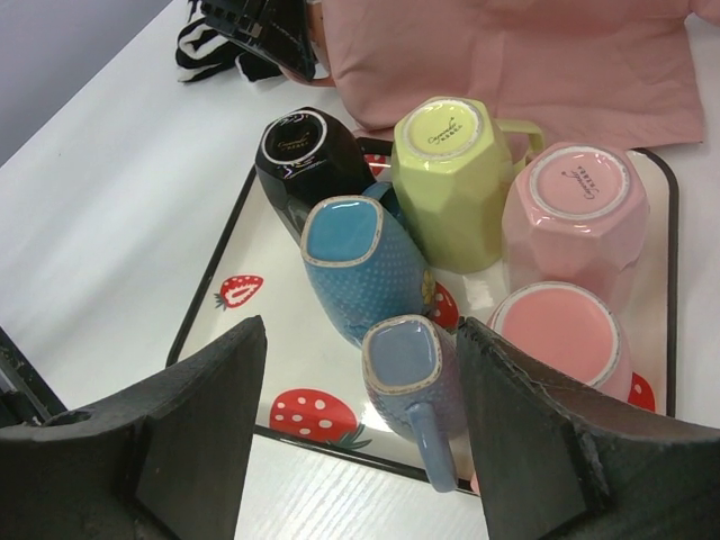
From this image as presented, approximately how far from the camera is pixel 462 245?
331 mm

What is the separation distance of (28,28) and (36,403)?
50.6cm

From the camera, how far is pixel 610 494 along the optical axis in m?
0.056

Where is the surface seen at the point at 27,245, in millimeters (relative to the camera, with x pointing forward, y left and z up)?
(543, 371, 27)

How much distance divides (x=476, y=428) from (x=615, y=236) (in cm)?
16.3

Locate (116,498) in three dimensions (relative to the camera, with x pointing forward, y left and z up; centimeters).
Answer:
(6.1, 3.1, -2.9)

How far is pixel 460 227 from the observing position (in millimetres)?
314

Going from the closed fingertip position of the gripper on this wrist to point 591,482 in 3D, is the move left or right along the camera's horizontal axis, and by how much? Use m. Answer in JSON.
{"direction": "right", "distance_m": 0.030}

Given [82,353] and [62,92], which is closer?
[82,353]

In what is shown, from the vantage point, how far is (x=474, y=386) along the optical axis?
0.125 m

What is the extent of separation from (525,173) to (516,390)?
196mm

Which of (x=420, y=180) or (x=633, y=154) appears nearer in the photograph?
(x=420, y=180)

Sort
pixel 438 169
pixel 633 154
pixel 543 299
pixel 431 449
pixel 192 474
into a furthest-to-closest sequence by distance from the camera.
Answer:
1. pixel 633 154
2. pixel 438 169
3. pixel 431 449
4. pixel 543 299
5. pixel 192 474

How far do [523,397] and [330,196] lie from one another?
0.842 feet

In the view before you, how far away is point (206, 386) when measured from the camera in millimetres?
94

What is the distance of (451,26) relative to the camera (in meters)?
0.360

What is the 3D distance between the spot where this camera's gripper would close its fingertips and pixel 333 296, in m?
0.148

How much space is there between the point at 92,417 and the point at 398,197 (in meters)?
0.268

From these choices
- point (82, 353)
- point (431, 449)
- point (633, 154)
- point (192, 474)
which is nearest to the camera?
point (192, 474)

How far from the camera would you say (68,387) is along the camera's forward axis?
1.412 feet

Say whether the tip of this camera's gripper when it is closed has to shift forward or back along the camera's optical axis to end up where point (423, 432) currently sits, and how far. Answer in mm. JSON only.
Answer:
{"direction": "forward", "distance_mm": 105}

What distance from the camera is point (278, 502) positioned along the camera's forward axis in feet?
1.072

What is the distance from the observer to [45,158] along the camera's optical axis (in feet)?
2.010

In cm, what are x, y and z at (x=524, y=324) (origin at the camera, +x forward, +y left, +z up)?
(22.9, -7.8, -2.6)

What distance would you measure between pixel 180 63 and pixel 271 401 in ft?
1.396

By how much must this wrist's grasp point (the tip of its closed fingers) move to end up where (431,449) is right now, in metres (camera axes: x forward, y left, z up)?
(0.107, -0.038, -0.078)

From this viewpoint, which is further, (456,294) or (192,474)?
(456,294)
